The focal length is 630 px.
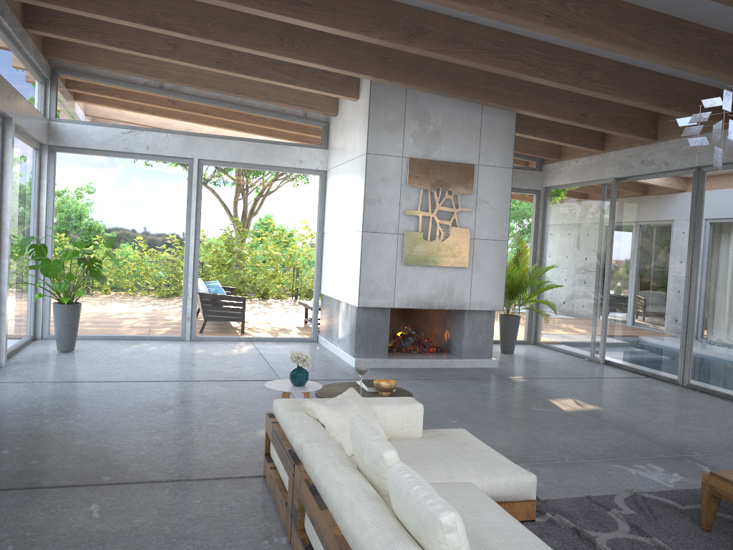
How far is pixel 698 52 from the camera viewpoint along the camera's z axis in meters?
5.64

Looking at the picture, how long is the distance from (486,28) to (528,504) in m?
4.63

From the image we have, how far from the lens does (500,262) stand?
27.9 ft

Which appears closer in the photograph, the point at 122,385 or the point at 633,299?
the point at 122,385

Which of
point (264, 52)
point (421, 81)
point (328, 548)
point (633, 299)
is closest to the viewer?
point (328, 548)

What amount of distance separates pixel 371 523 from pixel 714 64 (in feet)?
17.7

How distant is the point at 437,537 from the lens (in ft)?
6.69

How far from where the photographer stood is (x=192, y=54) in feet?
25.1

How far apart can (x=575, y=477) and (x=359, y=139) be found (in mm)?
5150

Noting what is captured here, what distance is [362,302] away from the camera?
7.95 metres

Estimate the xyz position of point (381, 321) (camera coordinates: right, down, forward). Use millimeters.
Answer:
(198, 604, 8178)

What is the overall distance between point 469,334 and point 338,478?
609 cm

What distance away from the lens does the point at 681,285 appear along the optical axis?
809 cm

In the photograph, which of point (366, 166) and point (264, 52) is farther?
point (366, 166)

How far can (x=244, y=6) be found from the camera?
5.62m

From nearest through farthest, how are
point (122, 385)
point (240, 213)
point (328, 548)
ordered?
point (328, 548) → point (122, 385) → point (240, 213)

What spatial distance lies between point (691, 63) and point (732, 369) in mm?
3660

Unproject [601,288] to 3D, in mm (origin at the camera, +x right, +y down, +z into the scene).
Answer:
(3503, 208, 9456)

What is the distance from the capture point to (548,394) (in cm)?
702

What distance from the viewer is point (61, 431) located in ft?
15.7

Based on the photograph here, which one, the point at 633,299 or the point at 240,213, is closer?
the point at 633,299

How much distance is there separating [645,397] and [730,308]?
1.47 meters

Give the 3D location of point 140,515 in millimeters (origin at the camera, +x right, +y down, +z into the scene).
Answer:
(-1215, 1292, 3415)
